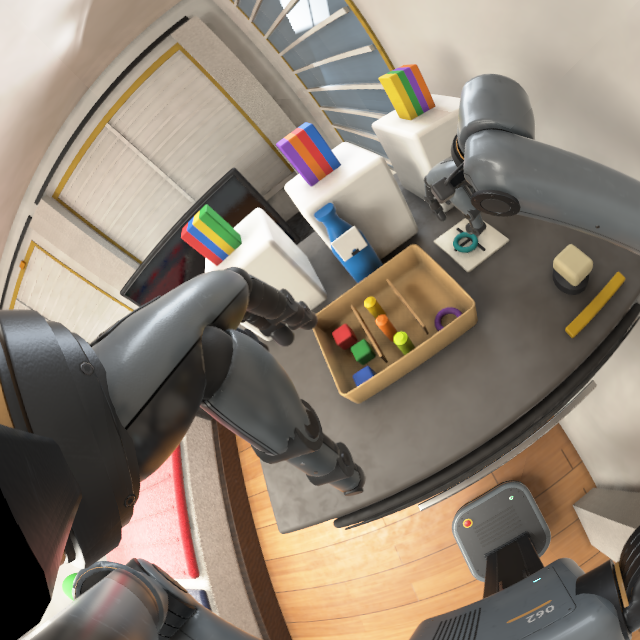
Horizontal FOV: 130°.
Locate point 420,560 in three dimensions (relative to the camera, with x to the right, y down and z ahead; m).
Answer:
(0.573, 1.371, 1.127)

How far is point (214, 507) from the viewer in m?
1.653

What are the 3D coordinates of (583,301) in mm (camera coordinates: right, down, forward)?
(369, -26, 273)

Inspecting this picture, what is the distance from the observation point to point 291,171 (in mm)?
2100

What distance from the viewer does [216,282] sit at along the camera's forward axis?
0.344 ft

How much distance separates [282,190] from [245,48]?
4.101 feet

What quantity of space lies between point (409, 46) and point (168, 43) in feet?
6.118

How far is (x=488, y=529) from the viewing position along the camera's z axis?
2.904ft

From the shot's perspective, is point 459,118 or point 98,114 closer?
point 459,118

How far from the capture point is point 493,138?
15.8cm

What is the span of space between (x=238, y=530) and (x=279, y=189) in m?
2.702

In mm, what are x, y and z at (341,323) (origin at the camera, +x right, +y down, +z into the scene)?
(38, 6, 498)

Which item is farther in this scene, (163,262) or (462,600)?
(163,262)

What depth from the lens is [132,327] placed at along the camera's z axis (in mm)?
65

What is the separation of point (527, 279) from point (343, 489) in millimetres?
395

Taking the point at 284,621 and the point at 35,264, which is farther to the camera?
the point at 35,264

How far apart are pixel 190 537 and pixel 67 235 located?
8.118ft

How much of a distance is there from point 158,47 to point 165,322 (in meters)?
2.385

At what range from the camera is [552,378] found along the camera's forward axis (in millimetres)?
266

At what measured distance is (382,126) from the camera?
435mm

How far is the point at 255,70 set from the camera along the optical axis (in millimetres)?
1439

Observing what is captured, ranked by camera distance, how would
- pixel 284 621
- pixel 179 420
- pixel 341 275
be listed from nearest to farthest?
pixel 179 420
pixel 341 275
pixel 284 621

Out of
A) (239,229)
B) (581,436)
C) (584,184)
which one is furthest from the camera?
(581,436)
